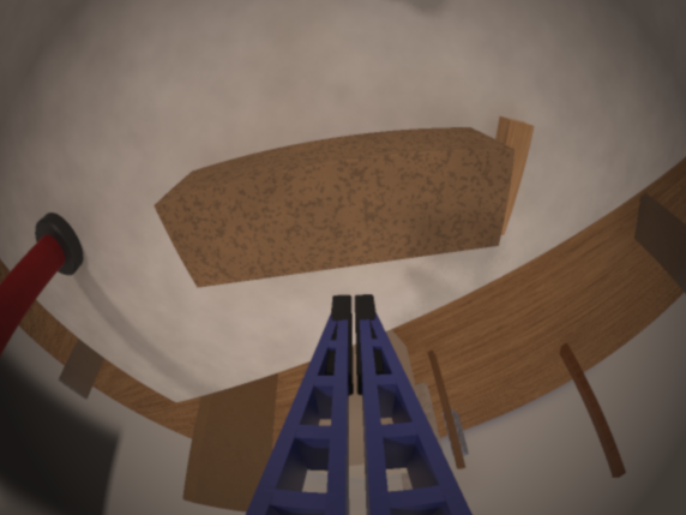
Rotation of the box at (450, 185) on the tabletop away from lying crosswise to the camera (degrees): 8
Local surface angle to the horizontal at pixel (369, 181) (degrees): 0
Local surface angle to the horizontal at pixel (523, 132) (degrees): 0
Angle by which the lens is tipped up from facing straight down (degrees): 37
